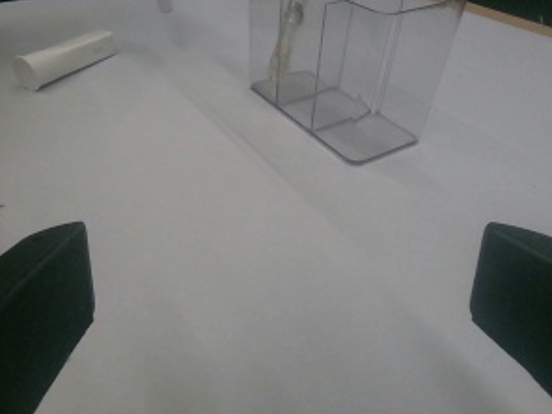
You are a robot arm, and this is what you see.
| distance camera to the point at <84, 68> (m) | 0.337 |
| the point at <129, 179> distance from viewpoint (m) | 0.228 |
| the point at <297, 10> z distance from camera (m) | 0.238 |
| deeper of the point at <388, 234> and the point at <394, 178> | point at <394, 178> |
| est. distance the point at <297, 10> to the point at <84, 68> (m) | 0.203 |
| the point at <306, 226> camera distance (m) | 0.210 |
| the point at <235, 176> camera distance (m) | 0.236 |
